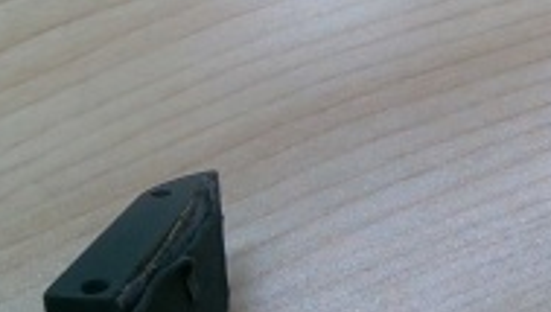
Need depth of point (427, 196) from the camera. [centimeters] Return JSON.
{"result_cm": 11.0}
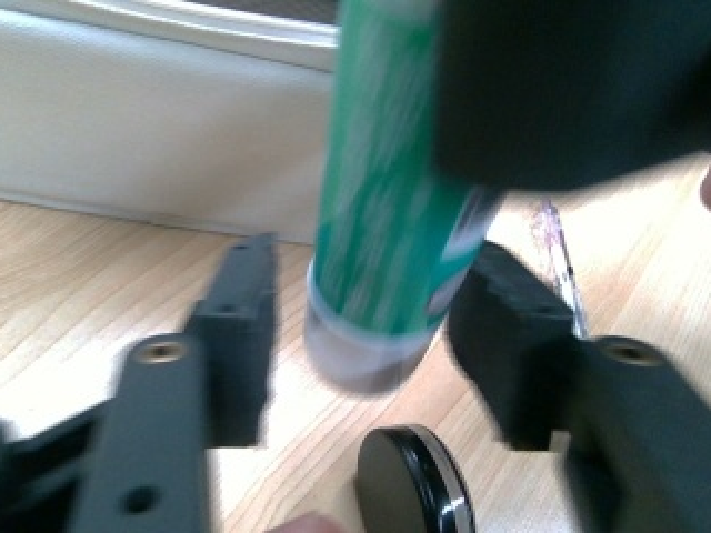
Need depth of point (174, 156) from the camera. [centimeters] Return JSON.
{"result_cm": 17.1}
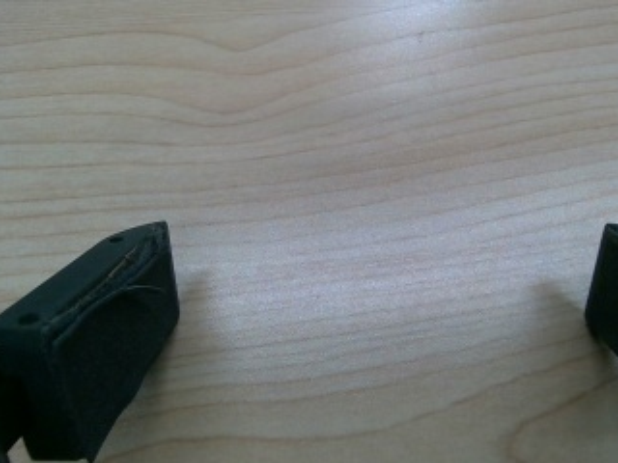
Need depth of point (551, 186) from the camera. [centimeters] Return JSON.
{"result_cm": 10.5}
